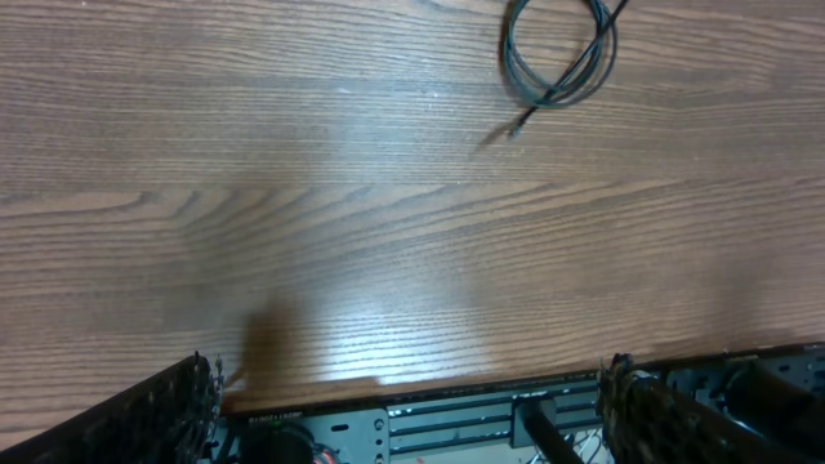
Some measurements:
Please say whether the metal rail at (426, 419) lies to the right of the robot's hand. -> Yep.
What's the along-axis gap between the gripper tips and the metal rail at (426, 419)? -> 8 in.
